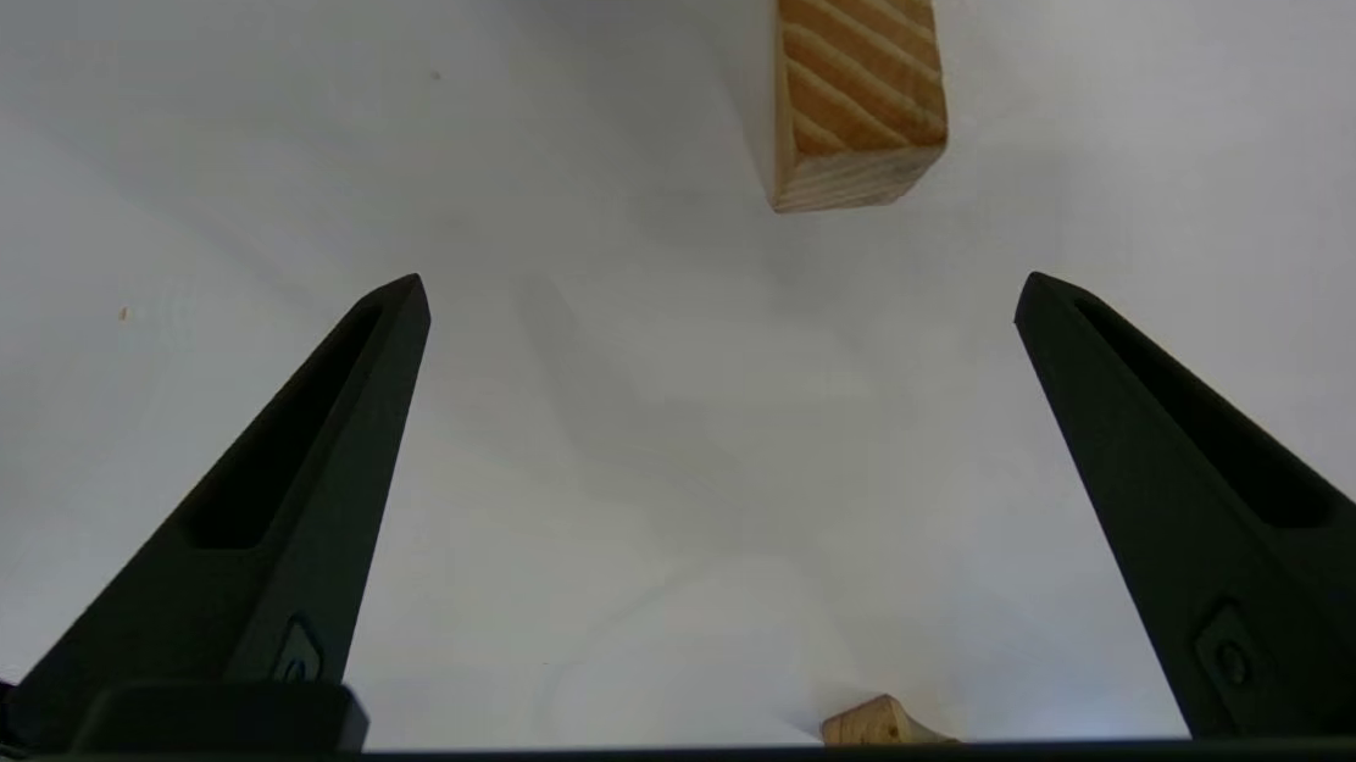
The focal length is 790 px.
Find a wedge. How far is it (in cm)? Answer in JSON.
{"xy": [856, 79], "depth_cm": 12.7}
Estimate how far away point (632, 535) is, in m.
0.22
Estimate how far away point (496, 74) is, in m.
0.14
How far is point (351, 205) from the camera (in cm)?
15.4
